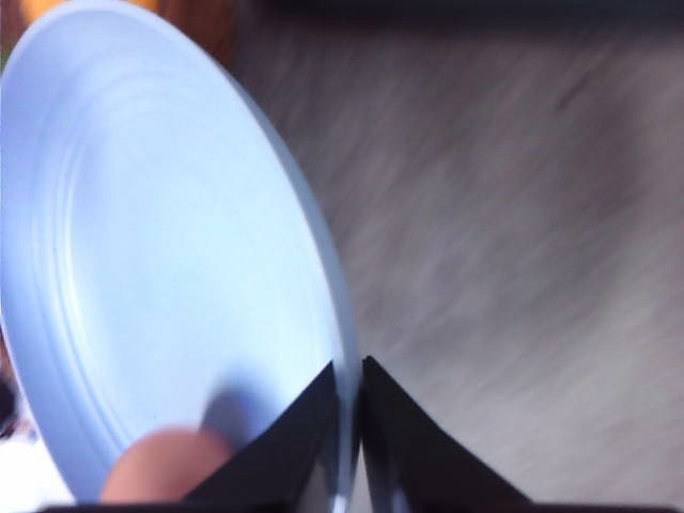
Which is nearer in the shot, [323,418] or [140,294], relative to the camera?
[323,418]

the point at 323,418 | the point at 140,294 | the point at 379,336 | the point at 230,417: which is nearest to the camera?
the point at 323,418

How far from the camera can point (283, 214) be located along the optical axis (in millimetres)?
128

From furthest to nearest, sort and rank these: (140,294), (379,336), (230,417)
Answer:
(379,336)
(140,294)
(230,417)

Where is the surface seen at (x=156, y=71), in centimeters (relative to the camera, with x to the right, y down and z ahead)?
(-5.7, -5.4, 14.2)

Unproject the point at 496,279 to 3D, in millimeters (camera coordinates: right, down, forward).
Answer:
(61, 10, 202)

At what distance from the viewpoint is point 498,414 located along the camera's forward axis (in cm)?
20.6

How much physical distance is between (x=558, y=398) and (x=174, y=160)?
0.167 meters

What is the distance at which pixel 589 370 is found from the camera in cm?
18.5

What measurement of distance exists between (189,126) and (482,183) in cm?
11.9

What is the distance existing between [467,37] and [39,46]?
156 mm

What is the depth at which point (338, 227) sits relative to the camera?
247mm

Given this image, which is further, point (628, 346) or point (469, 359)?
point (469, 359)

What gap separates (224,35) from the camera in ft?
0.904

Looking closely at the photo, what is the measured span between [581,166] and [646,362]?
75 millimetres

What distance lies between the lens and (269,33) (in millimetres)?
262

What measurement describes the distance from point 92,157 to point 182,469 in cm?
11.9

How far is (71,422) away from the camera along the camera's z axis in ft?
0.701

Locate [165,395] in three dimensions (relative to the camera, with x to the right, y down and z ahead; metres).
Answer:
(-0.074, 0.056, 0.192)

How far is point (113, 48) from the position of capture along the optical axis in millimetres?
145

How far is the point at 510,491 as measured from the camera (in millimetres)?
68

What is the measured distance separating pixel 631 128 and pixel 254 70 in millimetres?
192
